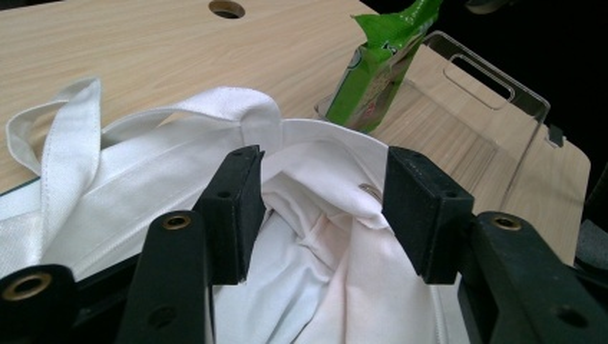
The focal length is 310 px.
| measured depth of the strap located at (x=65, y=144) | 158 millimeters |
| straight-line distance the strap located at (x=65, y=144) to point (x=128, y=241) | 59 millimeters |
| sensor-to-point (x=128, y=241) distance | 165 millimeters |
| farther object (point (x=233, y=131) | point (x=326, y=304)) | point (x=326, y=304) |
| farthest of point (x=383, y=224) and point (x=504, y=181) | point (x=504, y=181) |
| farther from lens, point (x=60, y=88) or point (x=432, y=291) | point (x=60, y=88) |
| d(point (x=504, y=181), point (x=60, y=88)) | 480 millimeters |
